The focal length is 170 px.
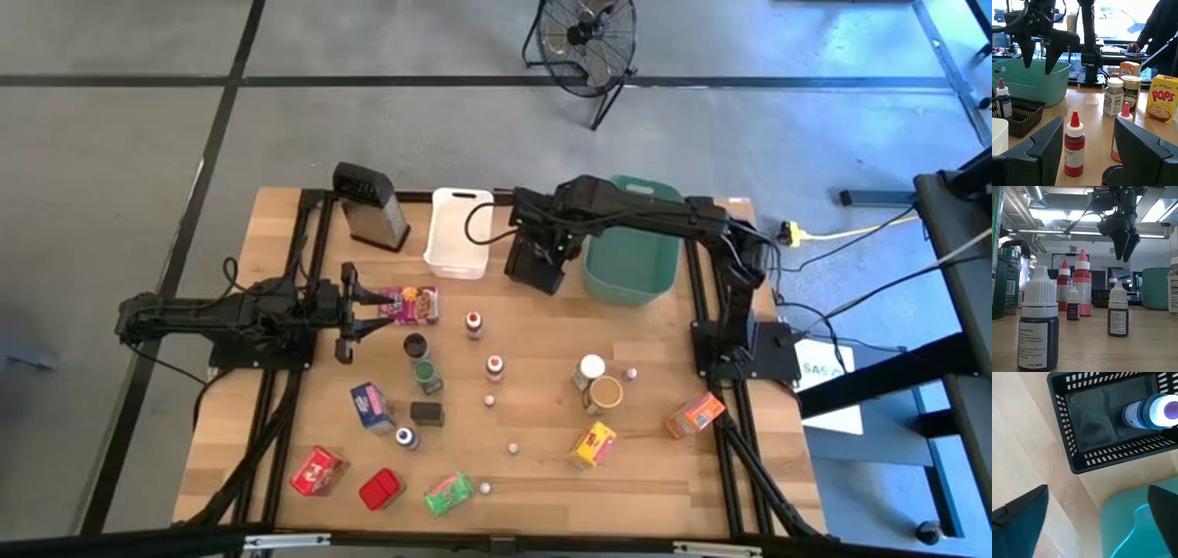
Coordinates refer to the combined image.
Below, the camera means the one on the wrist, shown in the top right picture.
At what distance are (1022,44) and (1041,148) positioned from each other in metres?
0.38

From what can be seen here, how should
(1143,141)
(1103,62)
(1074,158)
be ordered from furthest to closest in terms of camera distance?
1. (1103,62)
2. (1074,158)
3. (1143,141)

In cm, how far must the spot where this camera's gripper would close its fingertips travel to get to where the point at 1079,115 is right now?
39.4

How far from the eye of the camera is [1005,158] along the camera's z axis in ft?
0.11

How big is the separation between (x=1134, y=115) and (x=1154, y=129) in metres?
0.08

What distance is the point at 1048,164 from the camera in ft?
0.22

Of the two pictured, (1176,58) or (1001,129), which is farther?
(1176,58)

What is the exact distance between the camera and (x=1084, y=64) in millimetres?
719

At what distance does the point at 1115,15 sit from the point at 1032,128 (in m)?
3.21

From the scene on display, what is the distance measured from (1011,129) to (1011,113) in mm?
72

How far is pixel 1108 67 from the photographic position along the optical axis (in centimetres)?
117.0

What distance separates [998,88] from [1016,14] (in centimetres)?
18.8

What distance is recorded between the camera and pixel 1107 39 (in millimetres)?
3300

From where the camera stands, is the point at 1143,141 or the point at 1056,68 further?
the point at 1056,68

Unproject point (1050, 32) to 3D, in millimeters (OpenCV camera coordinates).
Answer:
(-75, -130, 355)

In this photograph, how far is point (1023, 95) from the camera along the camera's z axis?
52.9 cm

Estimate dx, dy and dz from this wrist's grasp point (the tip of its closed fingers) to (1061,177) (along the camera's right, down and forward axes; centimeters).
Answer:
(-4.3, 12.8, 17.6)

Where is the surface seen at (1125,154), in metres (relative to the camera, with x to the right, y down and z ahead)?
(0.021, 0.033, 0.089)

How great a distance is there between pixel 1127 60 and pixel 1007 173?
1196 mm

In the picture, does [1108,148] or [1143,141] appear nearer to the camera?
[1143,141]

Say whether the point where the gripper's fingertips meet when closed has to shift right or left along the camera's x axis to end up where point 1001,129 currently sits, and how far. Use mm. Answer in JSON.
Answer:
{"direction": "left", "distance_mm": 160}

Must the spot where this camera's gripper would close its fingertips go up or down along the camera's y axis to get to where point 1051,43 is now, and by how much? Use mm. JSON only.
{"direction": "up", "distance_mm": 124}

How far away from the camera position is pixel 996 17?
320.0 cm

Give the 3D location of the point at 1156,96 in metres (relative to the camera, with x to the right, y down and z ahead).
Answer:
(0.200, 0.011, 0.485)

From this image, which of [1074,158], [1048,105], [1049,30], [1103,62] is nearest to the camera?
[1074,158]

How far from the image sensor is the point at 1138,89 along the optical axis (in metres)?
0.49

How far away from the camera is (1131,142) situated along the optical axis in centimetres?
8.1
